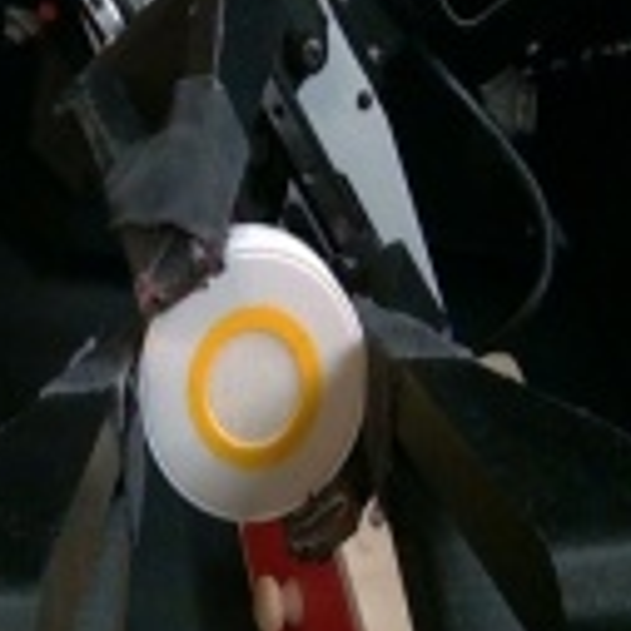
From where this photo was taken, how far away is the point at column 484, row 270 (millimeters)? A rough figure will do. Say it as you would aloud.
Seven hundred thirty-three millimetres

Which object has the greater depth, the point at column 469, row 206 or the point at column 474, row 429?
The point at column 469, row 206

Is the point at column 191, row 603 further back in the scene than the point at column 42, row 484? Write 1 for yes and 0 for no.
1

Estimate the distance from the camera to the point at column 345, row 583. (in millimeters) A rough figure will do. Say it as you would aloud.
Three hundred seventy-three millimetres

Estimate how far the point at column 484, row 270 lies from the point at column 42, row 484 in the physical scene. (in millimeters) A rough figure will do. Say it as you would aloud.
Six hundred seventy-two millimetres

